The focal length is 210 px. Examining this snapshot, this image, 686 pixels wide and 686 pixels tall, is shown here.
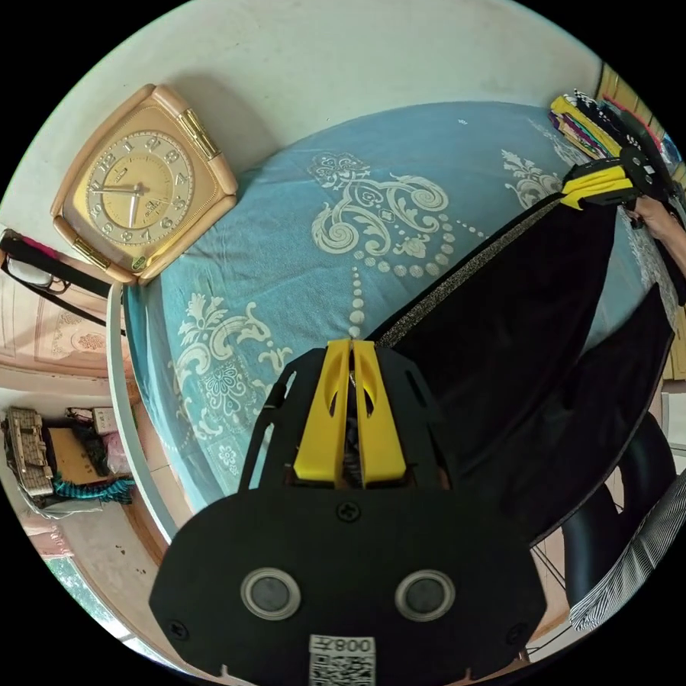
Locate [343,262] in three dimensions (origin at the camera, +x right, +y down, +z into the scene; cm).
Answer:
(0.1, -13.4, 34.0)

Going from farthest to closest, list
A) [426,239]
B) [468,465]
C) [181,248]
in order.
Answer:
[181,248]
[426,239]
[468,465]

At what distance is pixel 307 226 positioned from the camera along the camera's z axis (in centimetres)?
36.5

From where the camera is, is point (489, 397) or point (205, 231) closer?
point (489, 397)

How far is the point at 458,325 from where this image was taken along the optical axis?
278 mm

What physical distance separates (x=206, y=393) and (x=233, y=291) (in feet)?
0.664

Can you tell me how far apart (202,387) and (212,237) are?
33.9cm

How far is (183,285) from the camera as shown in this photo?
41.4 cm

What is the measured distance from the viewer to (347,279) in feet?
1.099

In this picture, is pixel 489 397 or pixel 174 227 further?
pixel 174 227

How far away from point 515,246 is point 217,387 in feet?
1.933

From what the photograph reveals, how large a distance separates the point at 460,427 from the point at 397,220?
346mm

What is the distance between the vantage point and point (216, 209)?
1.303 ft

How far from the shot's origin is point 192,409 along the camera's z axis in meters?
0.357

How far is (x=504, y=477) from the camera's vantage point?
8.75 inches

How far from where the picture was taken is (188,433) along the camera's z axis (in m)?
0.351

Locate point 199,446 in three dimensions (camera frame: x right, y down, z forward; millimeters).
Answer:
(-289, 204, 342)

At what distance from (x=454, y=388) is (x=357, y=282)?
0.702 ft

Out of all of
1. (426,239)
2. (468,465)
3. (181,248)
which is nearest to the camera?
(468,465)

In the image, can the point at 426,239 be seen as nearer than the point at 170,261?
Yes

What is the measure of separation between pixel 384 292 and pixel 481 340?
0.527 ft

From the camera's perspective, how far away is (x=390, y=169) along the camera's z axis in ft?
1.142

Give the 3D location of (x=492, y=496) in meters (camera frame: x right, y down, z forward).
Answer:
(0.223, 0.228, 0.220)
